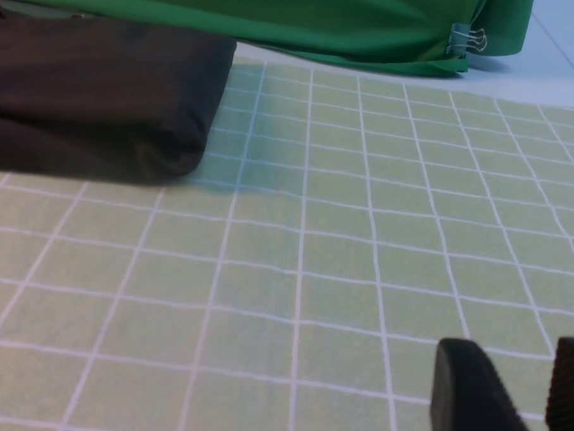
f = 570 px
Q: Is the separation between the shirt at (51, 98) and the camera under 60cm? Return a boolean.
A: true
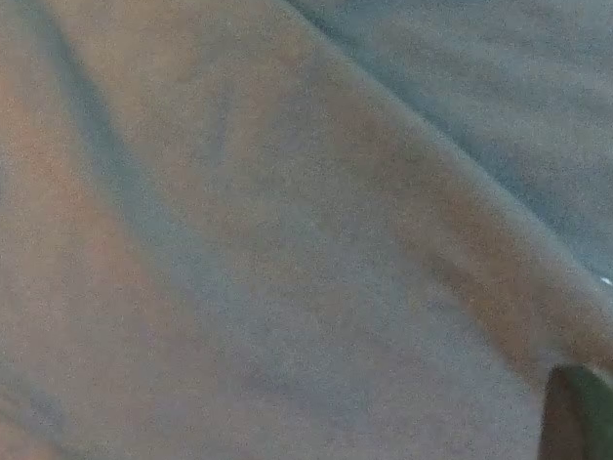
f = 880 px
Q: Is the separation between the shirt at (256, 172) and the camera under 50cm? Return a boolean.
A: true
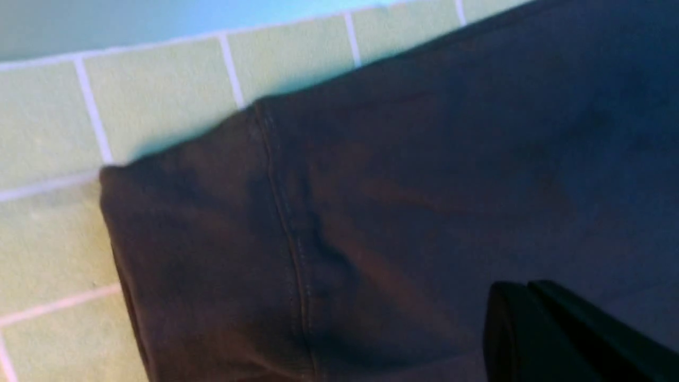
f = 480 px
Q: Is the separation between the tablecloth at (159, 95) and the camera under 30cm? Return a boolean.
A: true
